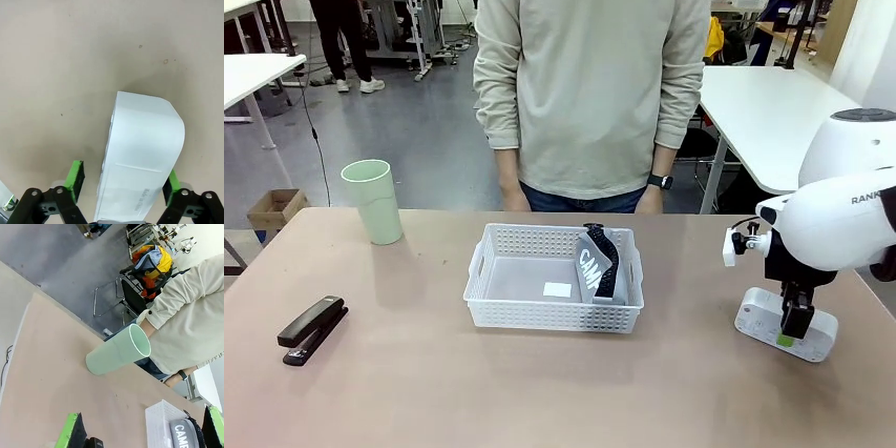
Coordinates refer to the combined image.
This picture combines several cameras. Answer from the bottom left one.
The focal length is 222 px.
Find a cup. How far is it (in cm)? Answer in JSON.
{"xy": [116, 356], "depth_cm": 53.0}
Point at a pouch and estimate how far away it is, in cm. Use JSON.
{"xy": [187, 443], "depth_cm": 77.6}
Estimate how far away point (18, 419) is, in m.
0.359
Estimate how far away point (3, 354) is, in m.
1.314
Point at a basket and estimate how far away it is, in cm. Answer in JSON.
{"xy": [158, 427], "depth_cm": 65.0}
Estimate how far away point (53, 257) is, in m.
2.216
